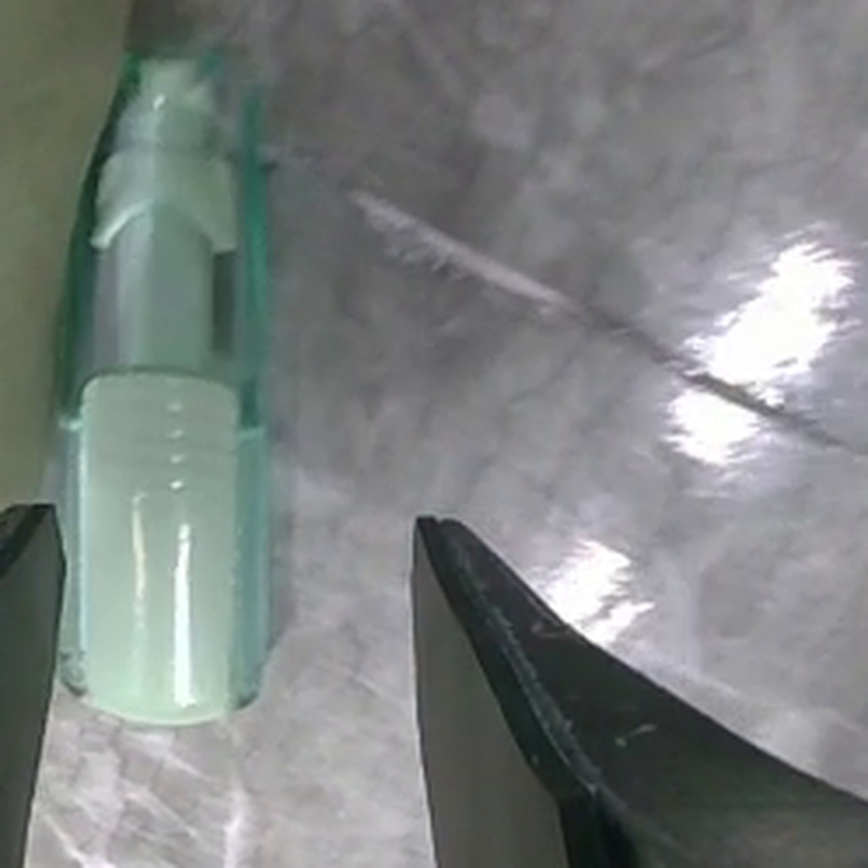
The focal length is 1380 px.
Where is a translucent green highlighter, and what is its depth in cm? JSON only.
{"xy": [166, 439], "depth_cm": 15.7}
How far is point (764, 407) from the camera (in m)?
0.167
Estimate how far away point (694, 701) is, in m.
0.183
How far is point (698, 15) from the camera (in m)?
0.152
